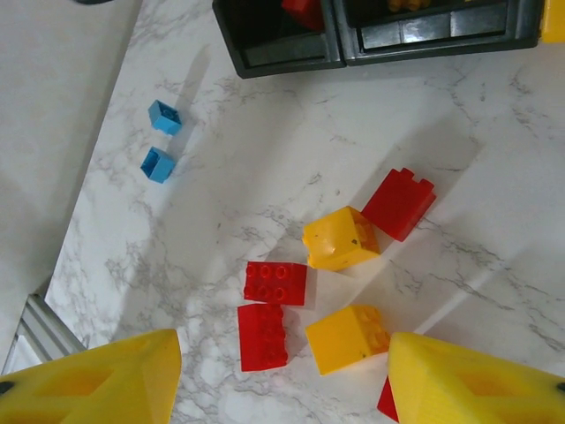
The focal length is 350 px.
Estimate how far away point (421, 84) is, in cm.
25.3
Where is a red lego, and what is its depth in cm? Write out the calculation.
Location: (399, 203)
Opposite edges: (380, 229), (415, 181)
Size in pixels = √((415 - 380)² + (229 - 181)²) = 59 px
Actual size ≈ 3.8 cm
Distance from the camera = focal length × actual size / size in pixels = 350 × 3.8 / 59 = 22.5 cm
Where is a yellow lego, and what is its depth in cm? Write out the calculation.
Location: (348, 336)
Opposite edges: (312, 350), (379, 323)
Size in pixels = √((379 - 312)² + (350 - 323)²) = 72 px
Actual size ≈ 4.7 cm
Distance from the camera = focal length × actual size / size in pixels = 350 × 4.7 / 72 = 22.8 cm
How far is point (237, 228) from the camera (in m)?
0.336
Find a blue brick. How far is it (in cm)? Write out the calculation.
Location: (163, 117)
Opposite edges: (148, 110), (180, 126)
Size in pixels = √((180 - 148)² + (126 - 110)²) = 36 px
Actual size ≈ 4.3 cm
Distance from the camera = focal length × actual size / size in pixels = 350 × 4.3 / 36 = 41.8 cm
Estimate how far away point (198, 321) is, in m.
0.340
